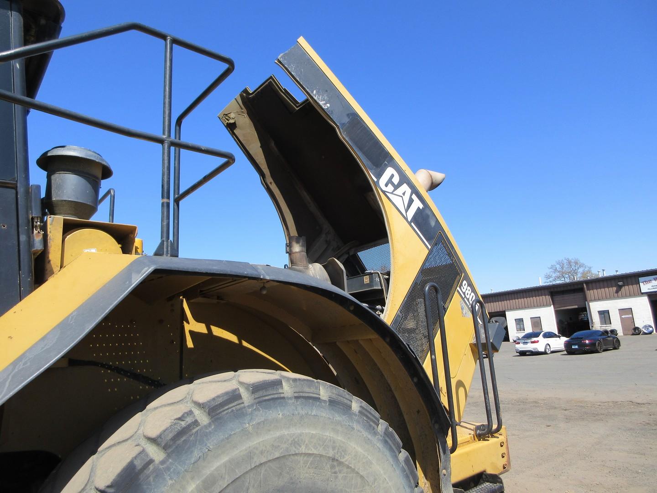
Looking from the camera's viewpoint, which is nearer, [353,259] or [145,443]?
[145,443]

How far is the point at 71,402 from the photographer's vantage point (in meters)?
1.74

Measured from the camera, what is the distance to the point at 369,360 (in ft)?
8.06

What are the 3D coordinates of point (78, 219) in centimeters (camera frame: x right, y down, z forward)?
(-108, -12, 197)

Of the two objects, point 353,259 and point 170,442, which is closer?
point 170,442

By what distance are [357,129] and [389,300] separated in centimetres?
113

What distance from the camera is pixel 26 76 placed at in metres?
2.23

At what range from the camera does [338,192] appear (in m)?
4.04

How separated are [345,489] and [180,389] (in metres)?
0.69

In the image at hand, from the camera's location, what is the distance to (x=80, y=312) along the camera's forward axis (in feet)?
4.24

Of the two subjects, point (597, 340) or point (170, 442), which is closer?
point (170, 442)

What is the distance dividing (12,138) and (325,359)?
177 centimetres

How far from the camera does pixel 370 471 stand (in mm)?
1719

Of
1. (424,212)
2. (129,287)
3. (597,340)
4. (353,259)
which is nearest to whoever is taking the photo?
(129,287)

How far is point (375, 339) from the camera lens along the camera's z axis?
2.21 meters

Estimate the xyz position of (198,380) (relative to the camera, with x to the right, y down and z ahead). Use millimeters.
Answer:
(-464, 475, 1623)

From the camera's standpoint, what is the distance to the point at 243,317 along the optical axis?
234 centimetres

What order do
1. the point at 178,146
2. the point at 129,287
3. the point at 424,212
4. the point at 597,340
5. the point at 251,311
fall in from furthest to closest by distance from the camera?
the point at 597,340 → the point at 424,212 → the point at 251,311 → the point at 178,146 → the point at 129,287

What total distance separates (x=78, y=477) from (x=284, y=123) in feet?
10.1

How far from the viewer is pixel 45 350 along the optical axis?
1182mm

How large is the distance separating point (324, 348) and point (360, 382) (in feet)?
0.99

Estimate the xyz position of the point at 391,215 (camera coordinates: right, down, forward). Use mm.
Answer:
(409, -204, 2971)

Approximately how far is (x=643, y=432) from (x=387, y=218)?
6412mm
